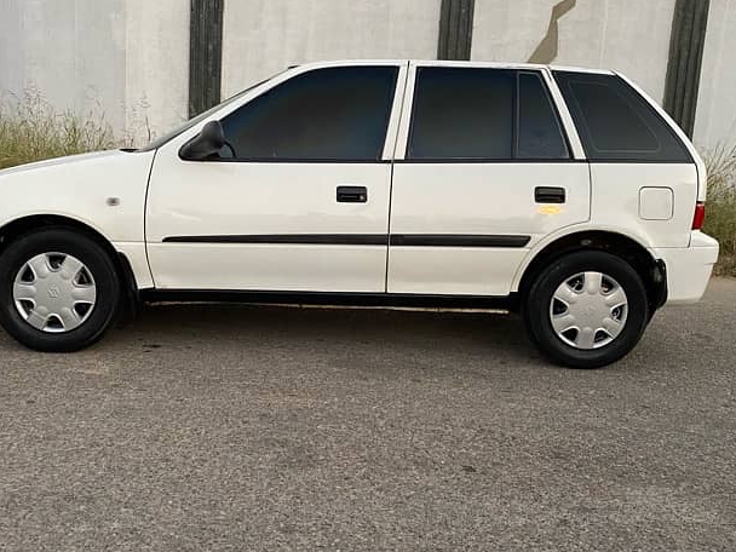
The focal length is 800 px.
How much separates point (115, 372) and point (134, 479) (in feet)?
4.29

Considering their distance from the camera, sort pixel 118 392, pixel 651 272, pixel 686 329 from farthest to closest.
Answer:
pixel 686 329
pixel 651 272
pixel 118 392

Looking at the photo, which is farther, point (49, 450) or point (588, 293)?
point (588, 293)

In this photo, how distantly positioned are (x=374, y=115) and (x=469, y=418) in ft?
6.00

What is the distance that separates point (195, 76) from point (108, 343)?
5874mm

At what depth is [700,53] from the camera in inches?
388

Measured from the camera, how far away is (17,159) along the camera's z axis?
904cm

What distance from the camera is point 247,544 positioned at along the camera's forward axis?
9.11ft

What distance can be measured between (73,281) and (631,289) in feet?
10.5

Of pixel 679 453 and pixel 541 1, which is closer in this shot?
pixel 679 453

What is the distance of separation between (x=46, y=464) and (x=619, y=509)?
2.29 m

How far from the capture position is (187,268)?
4.55m

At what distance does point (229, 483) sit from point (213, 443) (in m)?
0.38

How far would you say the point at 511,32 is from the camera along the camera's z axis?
991 centimetres

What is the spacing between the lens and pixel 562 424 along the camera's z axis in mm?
3992

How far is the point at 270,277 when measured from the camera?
4.60 metres

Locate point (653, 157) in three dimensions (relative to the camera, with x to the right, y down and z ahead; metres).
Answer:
(1.65, -0.69, 4.70)

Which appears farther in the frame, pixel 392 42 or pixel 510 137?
pixel 392 42

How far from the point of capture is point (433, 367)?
4.75m

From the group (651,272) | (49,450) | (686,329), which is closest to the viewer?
(49,450)

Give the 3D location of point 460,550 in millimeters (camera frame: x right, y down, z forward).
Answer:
(319, 947, 2825)

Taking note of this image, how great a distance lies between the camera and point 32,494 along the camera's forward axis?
3.01m

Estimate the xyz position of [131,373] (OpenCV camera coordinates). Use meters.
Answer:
(-1.29, 0.53, 4.36)
